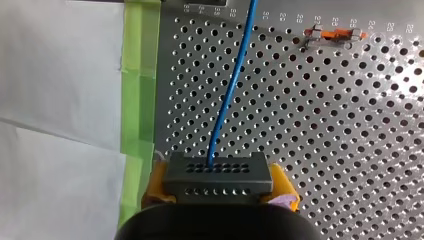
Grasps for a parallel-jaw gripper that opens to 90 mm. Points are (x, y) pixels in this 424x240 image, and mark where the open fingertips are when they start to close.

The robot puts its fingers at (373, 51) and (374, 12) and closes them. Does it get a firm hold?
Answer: No

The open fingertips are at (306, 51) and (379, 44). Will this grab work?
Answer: No

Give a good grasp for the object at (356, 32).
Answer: [[295, 34], [370, 33]]

